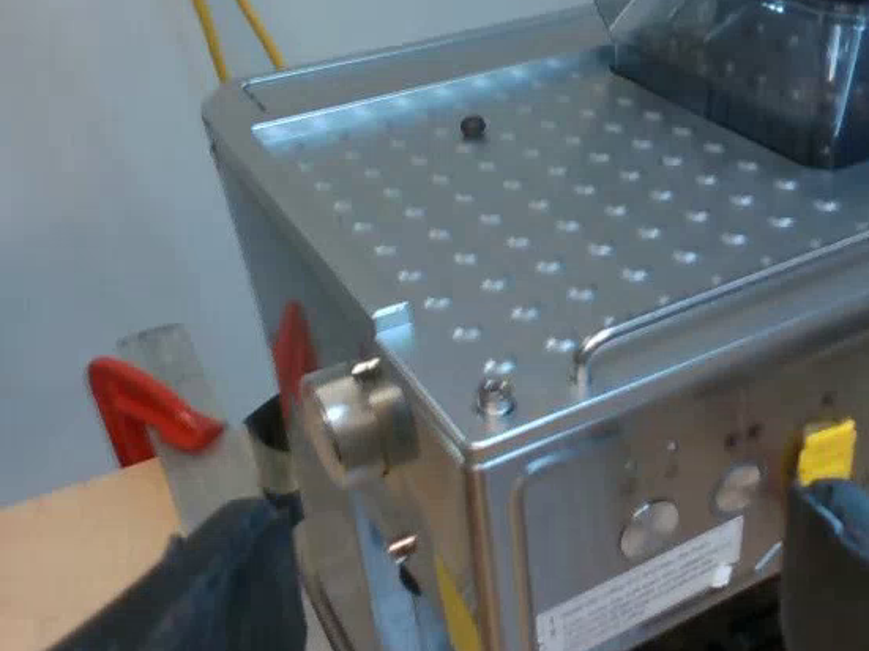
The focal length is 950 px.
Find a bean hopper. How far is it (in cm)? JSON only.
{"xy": [787, 55], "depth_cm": 31.1}
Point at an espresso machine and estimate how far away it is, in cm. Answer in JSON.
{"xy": [519, 229], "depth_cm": 29.3}
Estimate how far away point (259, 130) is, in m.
0.354
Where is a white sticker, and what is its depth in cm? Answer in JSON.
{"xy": [637, 607], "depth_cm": 26.2}
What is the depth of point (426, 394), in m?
0.228
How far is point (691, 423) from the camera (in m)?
0.233
